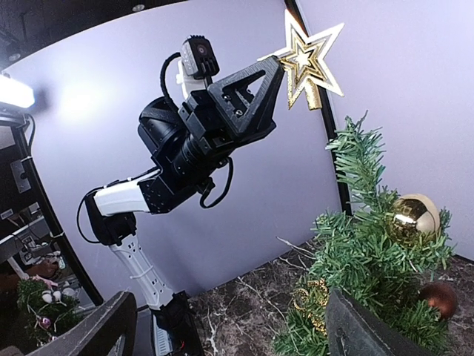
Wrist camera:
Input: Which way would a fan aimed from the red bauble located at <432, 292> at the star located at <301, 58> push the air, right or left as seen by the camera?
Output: left
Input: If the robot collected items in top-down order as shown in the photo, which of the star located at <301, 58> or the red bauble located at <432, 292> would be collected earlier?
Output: the star
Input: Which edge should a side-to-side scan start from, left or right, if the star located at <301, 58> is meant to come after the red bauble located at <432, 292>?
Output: right
